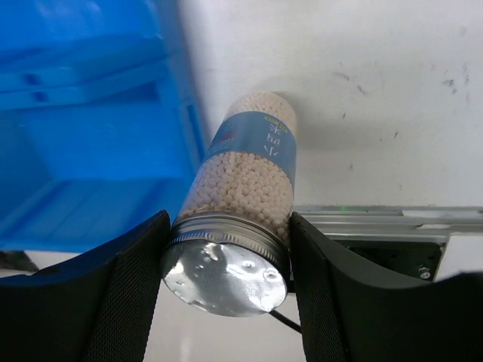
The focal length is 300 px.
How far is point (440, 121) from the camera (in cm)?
25.6
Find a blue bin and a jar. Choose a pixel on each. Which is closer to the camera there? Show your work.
Blue bin: at (103, 143), depth ≈ 33.3 cm
Jar: at (230, 228), depth ≈ 11.8 cm
Depths: 11.8 < 33.3
Closer to the camera: jar
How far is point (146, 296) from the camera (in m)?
0.118
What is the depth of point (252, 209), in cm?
12.9
